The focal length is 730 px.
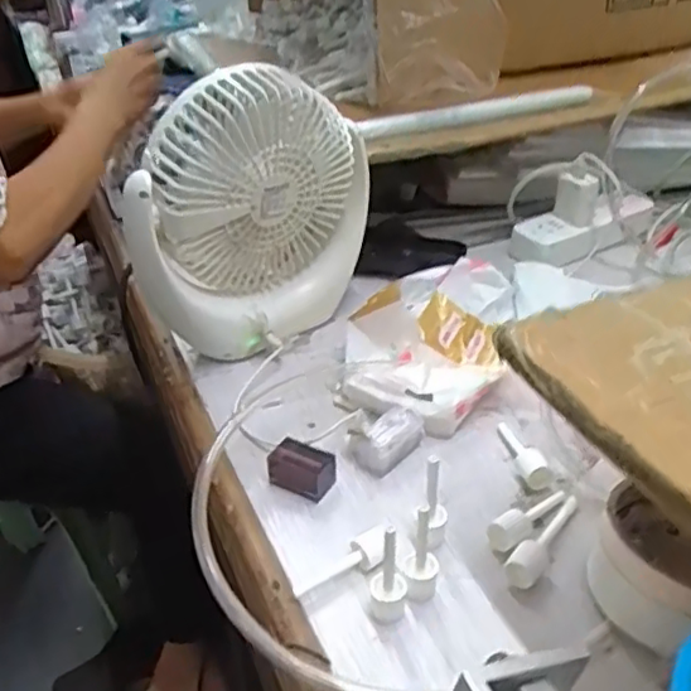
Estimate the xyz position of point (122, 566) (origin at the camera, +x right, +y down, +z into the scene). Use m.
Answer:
(-0.379, 0.377, 1.252)

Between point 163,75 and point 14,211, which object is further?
point 163,75

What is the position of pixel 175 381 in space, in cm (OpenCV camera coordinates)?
(-12.9, 2.7, 56.0)

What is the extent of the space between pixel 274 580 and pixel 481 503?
0.141m

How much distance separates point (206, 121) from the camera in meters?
0.533

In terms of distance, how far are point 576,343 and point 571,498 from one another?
142 millimetres

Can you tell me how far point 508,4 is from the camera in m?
0.790

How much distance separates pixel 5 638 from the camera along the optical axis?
123.5cm

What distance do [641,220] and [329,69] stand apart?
37.4cm

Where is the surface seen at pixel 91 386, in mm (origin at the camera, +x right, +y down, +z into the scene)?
(-322, 52, 931)

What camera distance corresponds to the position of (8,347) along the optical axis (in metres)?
0.836

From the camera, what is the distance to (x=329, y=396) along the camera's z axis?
55.9 centimetres

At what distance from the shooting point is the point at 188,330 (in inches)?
24.24

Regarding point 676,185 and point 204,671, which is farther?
point 204,671

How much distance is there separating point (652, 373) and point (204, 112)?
0.357 metres

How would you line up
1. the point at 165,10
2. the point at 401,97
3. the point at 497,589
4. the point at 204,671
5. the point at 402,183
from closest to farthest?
the point at 497,589 < the point at 401,97 < the point at 402,183 < the point at 204,671 < the point at 165,10

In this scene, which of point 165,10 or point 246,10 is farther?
point 165,10

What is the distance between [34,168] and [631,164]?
2.054 ft

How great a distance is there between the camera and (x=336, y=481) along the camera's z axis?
18.88 inches

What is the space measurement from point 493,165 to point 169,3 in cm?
92.1

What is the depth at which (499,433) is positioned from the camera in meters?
0.516

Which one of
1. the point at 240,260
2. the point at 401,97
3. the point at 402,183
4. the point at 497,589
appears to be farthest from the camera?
the point at 402,183

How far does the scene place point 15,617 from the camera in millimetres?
1253
